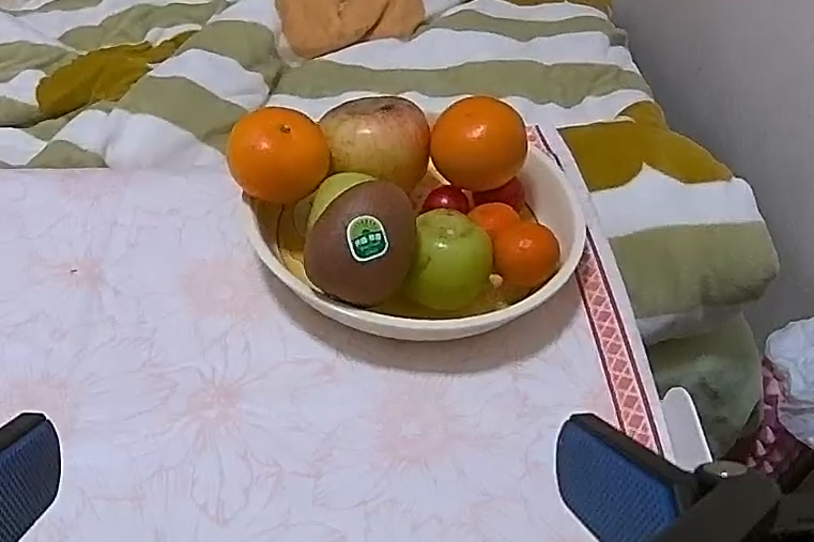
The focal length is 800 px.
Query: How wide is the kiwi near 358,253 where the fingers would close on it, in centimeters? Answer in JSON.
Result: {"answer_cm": 5.2}
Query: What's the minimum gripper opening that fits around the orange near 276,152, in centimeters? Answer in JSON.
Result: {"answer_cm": 5.7}
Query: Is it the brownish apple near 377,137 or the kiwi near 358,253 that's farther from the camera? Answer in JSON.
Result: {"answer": "brownish apple"}
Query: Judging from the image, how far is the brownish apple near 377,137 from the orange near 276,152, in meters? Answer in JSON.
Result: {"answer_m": 0.062}
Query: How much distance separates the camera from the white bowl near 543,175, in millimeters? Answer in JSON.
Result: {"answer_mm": 490}
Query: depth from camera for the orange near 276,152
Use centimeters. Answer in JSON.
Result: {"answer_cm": 43.6}
